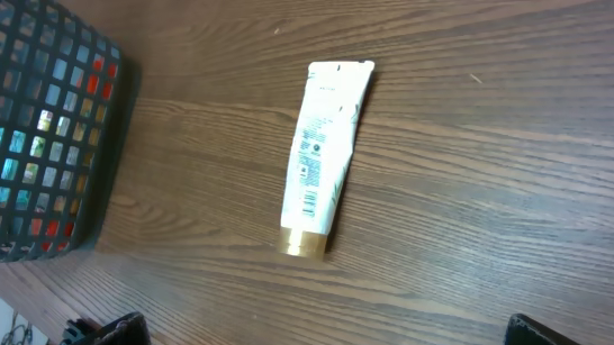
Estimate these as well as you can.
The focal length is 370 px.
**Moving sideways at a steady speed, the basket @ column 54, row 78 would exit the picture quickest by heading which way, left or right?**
left

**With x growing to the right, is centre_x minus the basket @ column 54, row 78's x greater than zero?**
yes

